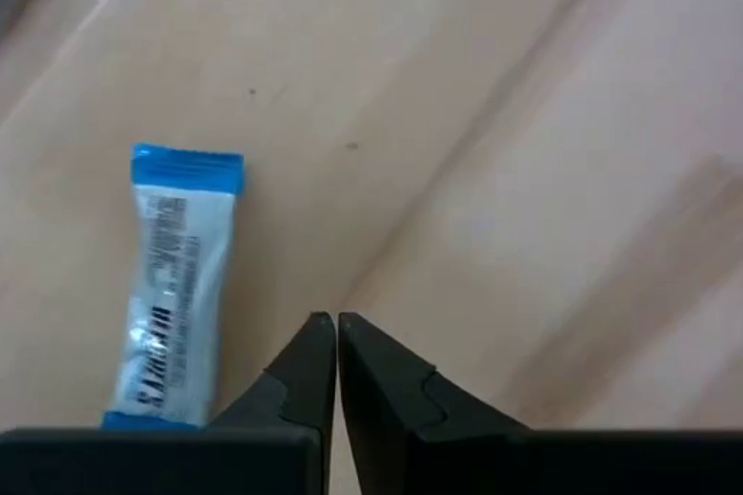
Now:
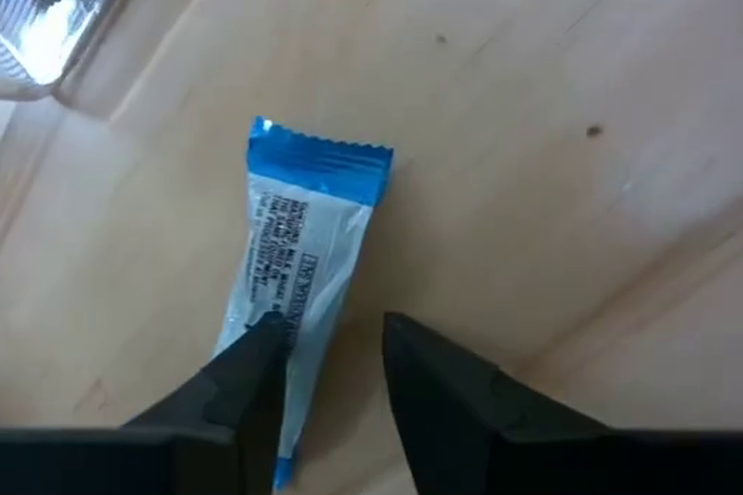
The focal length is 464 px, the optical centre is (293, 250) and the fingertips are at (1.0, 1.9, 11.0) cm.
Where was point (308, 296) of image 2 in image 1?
[196, 271]
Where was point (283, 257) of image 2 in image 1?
[173, 242]
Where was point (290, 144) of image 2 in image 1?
[166, 158]
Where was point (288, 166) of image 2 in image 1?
[167, 175]
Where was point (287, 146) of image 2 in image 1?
[164, 160]
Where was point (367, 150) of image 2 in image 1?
[223, 157]
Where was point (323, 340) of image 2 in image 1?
[211, 316]
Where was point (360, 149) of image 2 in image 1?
[218, 156]
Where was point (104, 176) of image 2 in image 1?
out of view
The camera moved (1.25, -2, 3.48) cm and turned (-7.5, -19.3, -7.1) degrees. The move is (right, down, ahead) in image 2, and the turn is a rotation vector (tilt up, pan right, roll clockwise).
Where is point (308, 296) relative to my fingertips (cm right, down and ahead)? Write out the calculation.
In image 1: (196, 271)
Lens distortion: small
Without the rotation = (196, 271) rotated by (7.5, 19.3, 7.1) degrees = (356, 208)
Parallax in y = 208 - 296 = -88 px
Pixels from centre = 208 - 250 = -42 px
Depth = (focal length * move down - pixels from centre * move ahead) / parallax = (464 * (-2) - (-42) * 3.48) / (-88) = (-928 - (-146.16)) / (-88) = -781.84 / (-88) = 8.9 cm
Right of the camera = (x - centre x) * depth / focal length = (308 - 293) * 8.9 / 464 = 0.3 cm
Down from the camera = (y - centre y) * depth / focal length = (296 - 250) * 8.9 / 464 = 0.9 cm
Offset = (right, down, depth) - fingertips = (0.3, 0.9, 8.9) - (1.0, 1.9, 11.0) = (-0.7, -1.0, -2.1) cm
Would the fingertips close on that exact spot? maybe
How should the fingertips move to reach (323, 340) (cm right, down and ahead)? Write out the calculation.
In image 1: (211, 316)
Lens distortion: small
Without the rotation = (211, 316) rotated by (7.5, 19.3, 7.1) degrees = (365, 253)
Parallax in y = 253 - 340 = -87 px
Pixels from centre = 253 - 250 = 3 px
Depth = (focal length * move down - pixels from centre * move ahead) / parallax = (464 * (-2) - 3 * 3.48) / (-87) = (-928 - 10.44) / (-87) = -938.44 / (-87) = 10.8 cm
Right of the camera = (x - centre x) * depth / focal length = (323 - 293) * 10.8 / 464 = 0.7 cm
Down from the camera = (y - centre y) * depth / focal length = (340 - 250) * 10.8 / 464 = 2.1 cm
Offset = (right, down, depth) - fingertips = (0.7, 2.1, 10.8) - (1.0, 1.9, 11.0) = (-0.3, 0.2, -0.2) cm
Would the fingertips close on that exact spot? yes
